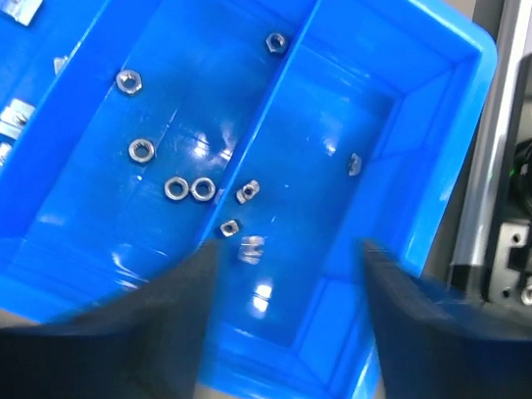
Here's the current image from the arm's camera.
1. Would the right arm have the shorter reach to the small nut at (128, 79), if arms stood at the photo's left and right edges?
no
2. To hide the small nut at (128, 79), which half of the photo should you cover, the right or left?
left
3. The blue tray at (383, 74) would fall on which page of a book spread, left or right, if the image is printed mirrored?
left
